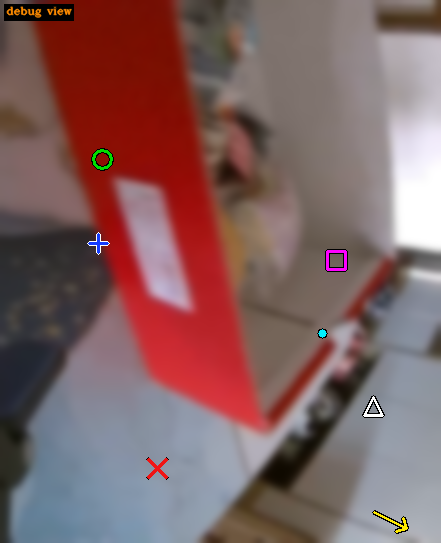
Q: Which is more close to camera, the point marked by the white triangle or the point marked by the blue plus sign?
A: point marked by the blue plus sign
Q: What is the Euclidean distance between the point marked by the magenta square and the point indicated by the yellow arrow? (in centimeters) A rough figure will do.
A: 186
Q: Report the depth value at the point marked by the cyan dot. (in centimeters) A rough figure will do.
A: 39
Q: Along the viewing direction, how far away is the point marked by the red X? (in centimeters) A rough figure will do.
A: 44
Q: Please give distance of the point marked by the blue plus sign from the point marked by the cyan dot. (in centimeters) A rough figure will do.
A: 18
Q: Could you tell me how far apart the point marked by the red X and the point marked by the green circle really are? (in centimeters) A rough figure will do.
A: 28
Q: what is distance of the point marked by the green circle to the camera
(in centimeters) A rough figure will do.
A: 28
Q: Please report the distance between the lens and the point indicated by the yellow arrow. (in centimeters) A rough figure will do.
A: 185
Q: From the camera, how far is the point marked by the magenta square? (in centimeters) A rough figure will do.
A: 47
